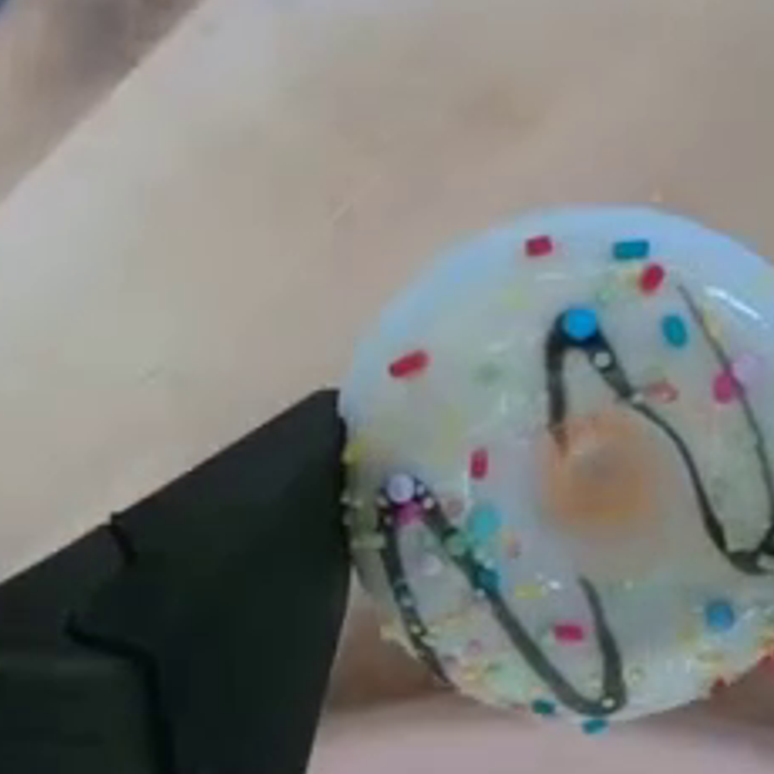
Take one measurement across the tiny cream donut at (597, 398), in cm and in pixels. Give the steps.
True span ≈ 4.8 cm
Edge pixels: (595, 210), (595, 728)
Span in pixels = 728 - 210 = 518 px
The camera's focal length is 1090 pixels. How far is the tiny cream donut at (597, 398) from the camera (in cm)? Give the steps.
Distance = focal length · true span / span in pixels = 1090 · 4.8 / 518 = 10.1 cm
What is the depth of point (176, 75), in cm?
15.8
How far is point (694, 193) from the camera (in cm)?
15.4
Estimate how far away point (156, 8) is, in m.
0.155
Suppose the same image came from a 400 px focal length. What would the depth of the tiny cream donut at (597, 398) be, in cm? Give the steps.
Distance = focal length · true span / span in pixels = 400 · 4.8 / 518 = 3.7 cm
